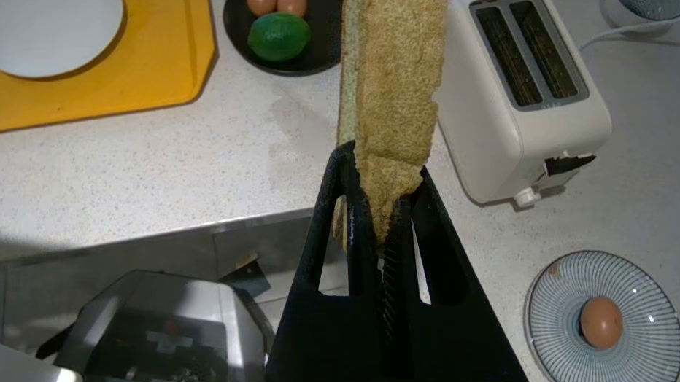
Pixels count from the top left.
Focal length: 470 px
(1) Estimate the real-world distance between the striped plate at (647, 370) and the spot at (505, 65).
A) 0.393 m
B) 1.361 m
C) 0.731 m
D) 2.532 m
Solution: A
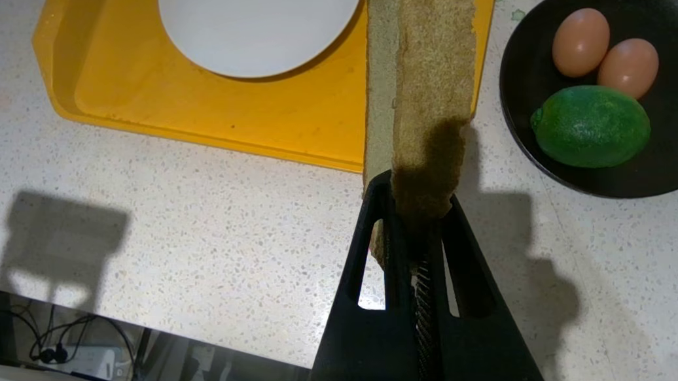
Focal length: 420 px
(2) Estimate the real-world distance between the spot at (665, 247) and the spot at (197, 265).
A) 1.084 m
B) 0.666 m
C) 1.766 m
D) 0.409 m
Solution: D
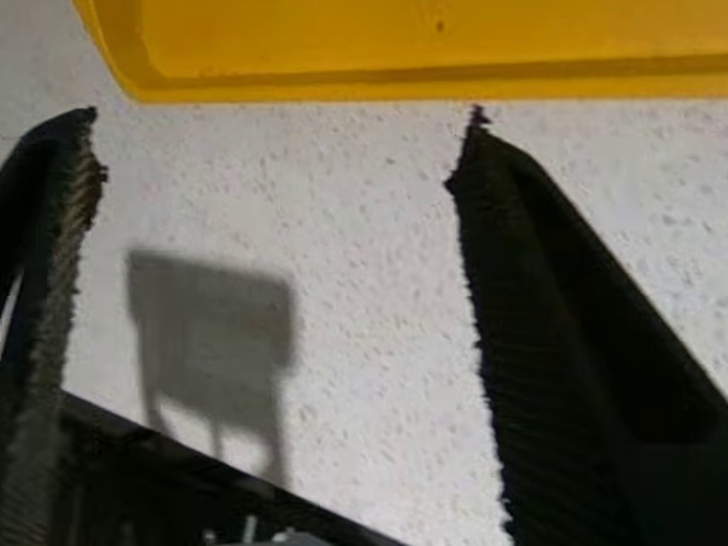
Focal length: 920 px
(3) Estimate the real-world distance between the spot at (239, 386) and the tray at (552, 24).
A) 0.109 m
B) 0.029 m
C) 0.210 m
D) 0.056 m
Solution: C
